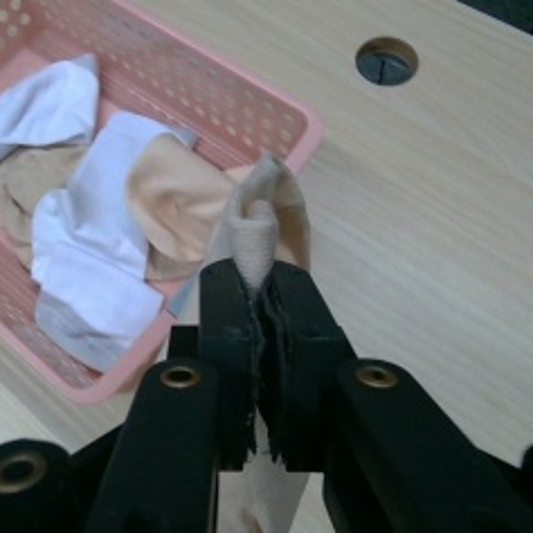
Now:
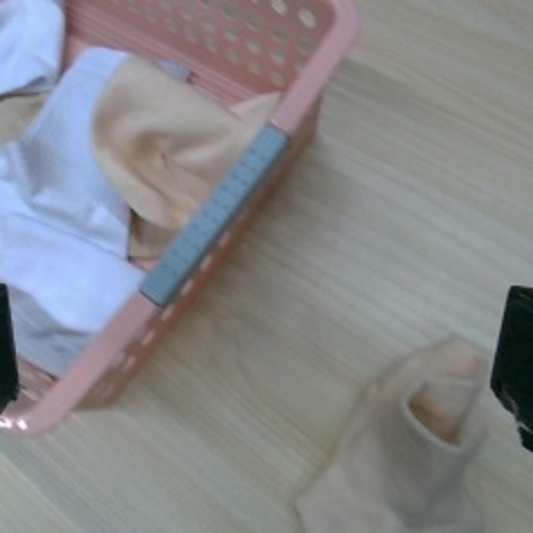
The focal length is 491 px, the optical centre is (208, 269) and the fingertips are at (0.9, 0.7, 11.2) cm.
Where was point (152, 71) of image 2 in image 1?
[175, 147]
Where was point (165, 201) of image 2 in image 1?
[177, 240]
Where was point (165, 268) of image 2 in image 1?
[184, 294]
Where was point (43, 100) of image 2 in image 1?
[82, 152]
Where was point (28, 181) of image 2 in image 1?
[72, 218]
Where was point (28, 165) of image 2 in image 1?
[74, 206]
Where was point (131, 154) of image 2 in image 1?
[154, 204]
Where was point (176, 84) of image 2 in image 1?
[192, 158]
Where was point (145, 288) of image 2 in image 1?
[169, 307]
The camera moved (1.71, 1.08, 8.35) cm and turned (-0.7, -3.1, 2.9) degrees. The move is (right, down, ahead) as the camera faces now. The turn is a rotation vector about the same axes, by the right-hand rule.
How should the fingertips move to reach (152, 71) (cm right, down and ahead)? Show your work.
Match in image 1: (175, 147)
Lens distortion: small
Without the rotation = (175, 147) rotated by (0.7, 3.1, -2.9) degrees = (195, 142)
Shift in y = 142 − 71 = 71 px
Pixels from centre = 142 − 269 = -127 px
Depth = (focal length × move down − pixels from centre × move ahead) ÷ shift = (491 × 1.08 − (-127) × 8.35) ÷ 71 = (530.28 − (-1060.45)) ÷ 71 = 1590.73 ÷ 71 = 22.4 cm
Right of the camera = (x − centre x) × depth ÷ focal length = (152 − 208) × 22.4 ÷ 491 = -2.6 cm
Down from the camera = (y − centre y) × depth ÷ focal length = (71 − 269) × 22.4 ÷ 491 = -9.0 cm
From the fingertips = (right, down, depth) − fingertips = (-2.6, -9.0, 22.4) − (0.9, 0.7, 11.2) = (-3.5, -9.7, 11.2) cm
Is that point where the fingertips would close? no
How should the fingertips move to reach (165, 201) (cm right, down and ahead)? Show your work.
Match in image 1: (177, 240)
Lens distortion: small
Without the rotation = (177, 240) rotated by (0.7, 3.1, -2.9) degrees = (202, 235)
Shift in x = 202 − 165 = 37 px
Pixels from centre = 202 − 208 = -6 px
Depth = (focal length × move right − pixels from centre × move ahead) ÷ shift = (491 × 1.71 − (-6) × 8.35) ÷ 37 = (839.61 − (-50.1)) ÷ 37 = 889.71 ÷ 37 = 24.0 cm
Right of the camera = (x − centre x) × depth ÷ focal length = (165 − 208) × 24.0 ÷ 491 = -2.1 cm
Down from the camera = (y − centre y) × depth ÷ focal length = (201 − 269) × 24.0 ÷ 491 = -3.3 cm
From the fingertips = (right, down, depth) − fingertips = (-2.1, -3.3, 24.0) − (0.9, 0.7, 11.2) = (-3.0, -4.0, 12.8) cm
Is that point where the fingertips would close? no
